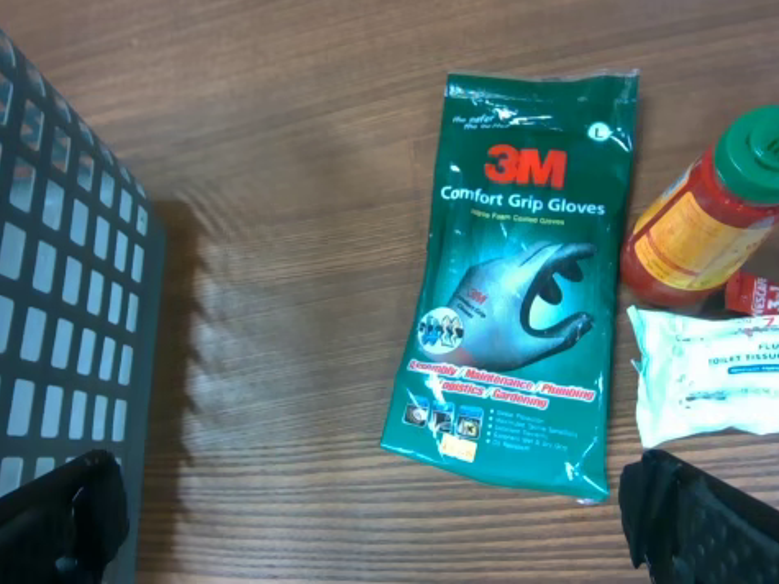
If the image were rotated a full 360 degrees, which side would the green ribbed lid at (776, 150) be on, right or left?
=> right
Would the white packet at (761, 376) be in the half of this photo touching the neighbouring image if the neighbour went on the left?
=> no
Should the gripper head right in the camera's view if it wants to get sideways closer to the green ribbed lid at (776, 150)?
=> yes
Suppose a haze effect is added that grows stronger toward the top of the picture; which of the white packet at (761, 376) or the bottle at (702, 228) looks hazier?
=> the bottle
